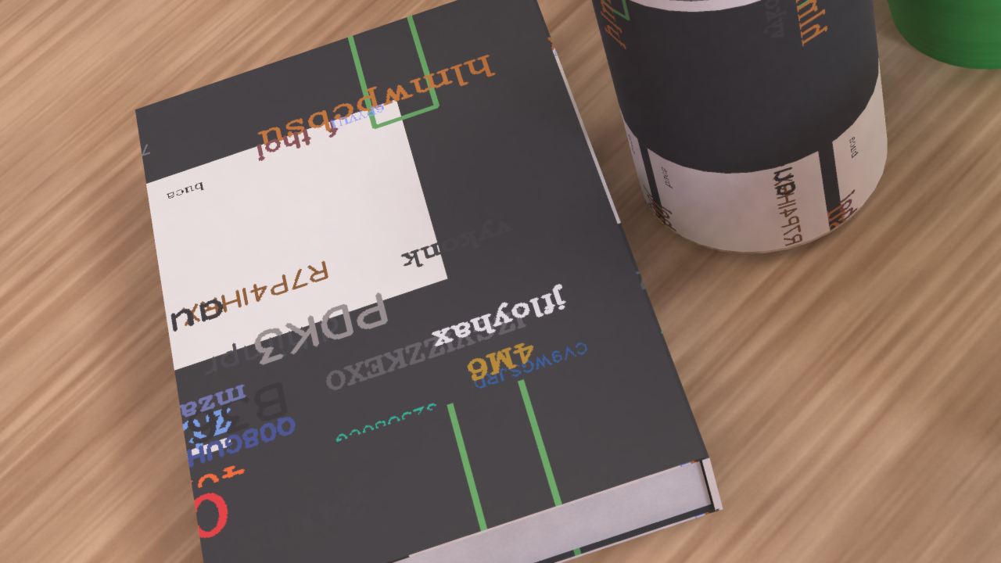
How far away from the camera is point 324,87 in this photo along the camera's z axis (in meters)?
0.593

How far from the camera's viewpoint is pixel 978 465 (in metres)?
0.488

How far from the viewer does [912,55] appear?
1.905 feet

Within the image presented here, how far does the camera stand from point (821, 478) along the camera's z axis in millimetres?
496

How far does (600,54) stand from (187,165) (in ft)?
0.450

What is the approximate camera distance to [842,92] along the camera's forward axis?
50.4 cm

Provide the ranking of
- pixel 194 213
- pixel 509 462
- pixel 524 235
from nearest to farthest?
pixel 509 462 → pixel 524 235 → pixel 194 213

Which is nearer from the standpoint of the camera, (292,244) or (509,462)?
(509,462)

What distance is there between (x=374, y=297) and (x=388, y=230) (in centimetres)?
2.4

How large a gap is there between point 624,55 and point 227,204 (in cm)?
14.0

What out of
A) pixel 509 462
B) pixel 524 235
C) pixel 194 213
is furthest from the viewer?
pixel 194 213

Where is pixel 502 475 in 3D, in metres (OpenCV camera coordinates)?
(0.001, 0.050, 0.488)

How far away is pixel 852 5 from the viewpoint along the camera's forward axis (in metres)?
0.488

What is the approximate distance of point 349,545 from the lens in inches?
19.11

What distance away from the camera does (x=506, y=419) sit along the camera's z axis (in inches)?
19.63

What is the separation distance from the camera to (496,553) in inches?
19.37

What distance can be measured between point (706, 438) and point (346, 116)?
15.6 cm

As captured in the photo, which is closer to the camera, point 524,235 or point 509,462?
point 509,462

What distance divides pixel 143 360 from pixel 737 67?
208 millimetres

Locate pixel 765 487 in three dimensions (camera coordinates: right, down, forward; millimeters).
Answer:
(70, 54, 499)

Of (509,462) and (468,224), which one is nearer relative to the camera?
(509,462)

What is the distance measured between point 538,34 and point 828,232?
0.370 ft

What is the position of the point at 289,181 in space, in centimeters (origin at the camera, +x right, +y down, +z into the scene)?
(-6.4, -3.0, 57.1)
